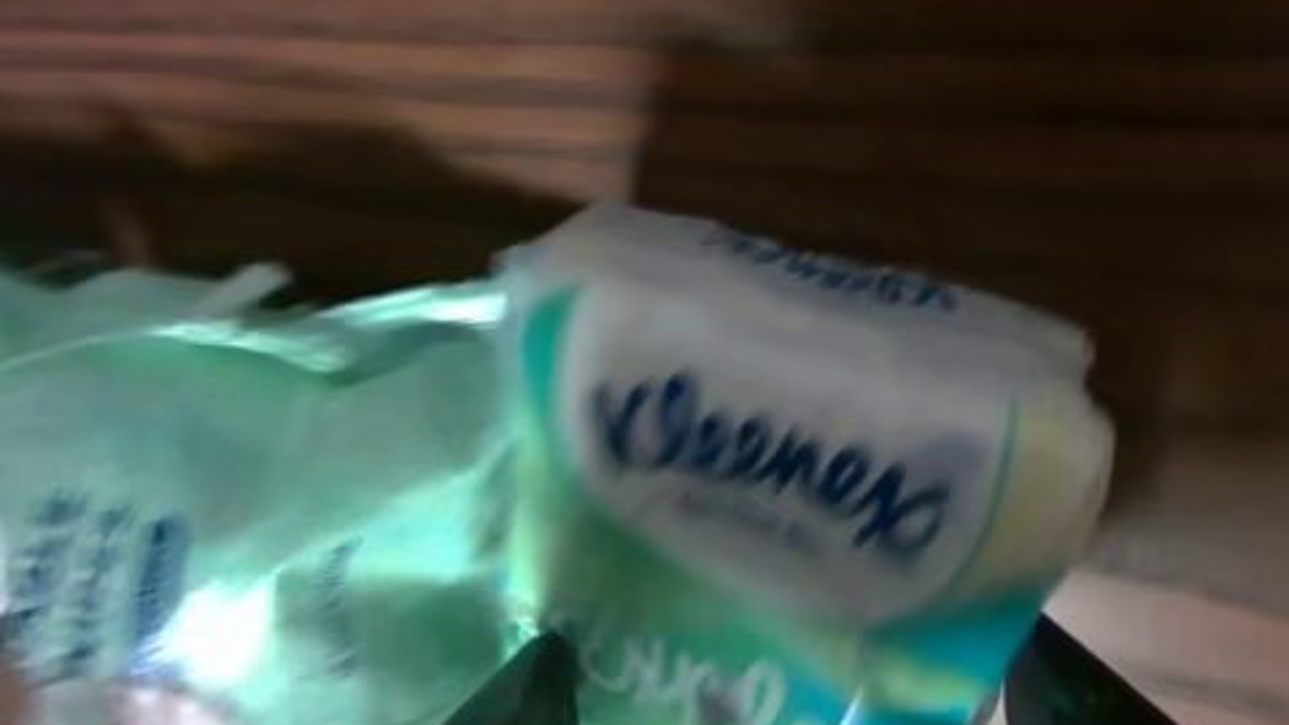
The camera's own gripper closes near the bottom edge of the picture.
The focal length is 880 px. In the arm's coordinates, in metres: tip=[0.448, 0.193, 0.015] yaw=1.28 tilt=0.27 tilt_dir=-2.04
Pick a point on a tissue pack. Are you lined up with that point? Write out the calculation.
Tissue pack: at (804, 508)
Spot straight below the gripper: (767, 702)
Error right in the picture ≈ 0.006 m
Error up in the picture ≈ 0.030 m
Picture right, in the arm's axes = (cos(yaw), sin(yaw)) = (cos(1.28), sin(1.28)) = (0.287, 0.958)
Picture up, in the arm's axes = (-sin(yaw), cos(yaw)) = (-0.958, 0.287)
Move = error right × picture right + error up × picture up = 0.006 × (0.287, 0.958) + 0.030 × (-0.958, 0.287) = (-0.027, 0.014) m
Goal = tip + move = (0.448, 0.193) + (-0.027, 0.014) = (0.421, 0.207) m
Length of the move = √((-0.027)² + 0.014²) = 0.030 m
Lined up (within 0.02 m)? 0.030 ≥ 0.02, so no
